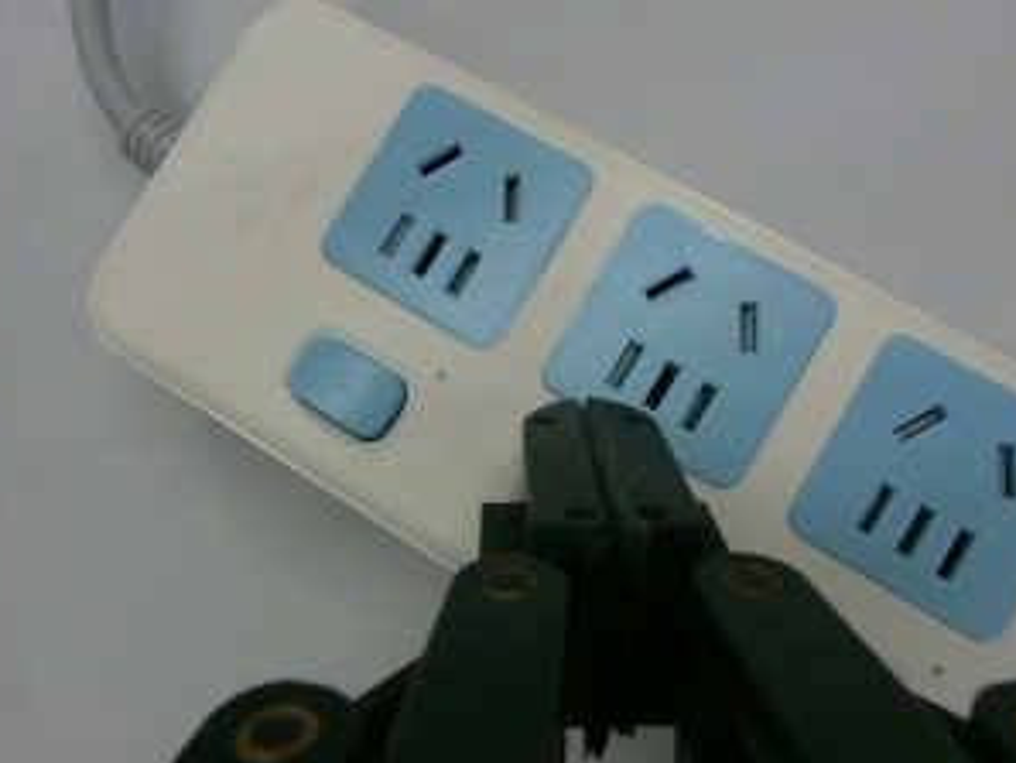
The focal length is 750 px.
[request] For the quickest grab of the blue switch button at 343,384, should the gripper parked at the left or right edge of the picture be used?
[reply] left
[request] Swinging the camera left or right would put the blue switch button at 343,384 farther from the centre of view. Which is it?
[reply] right
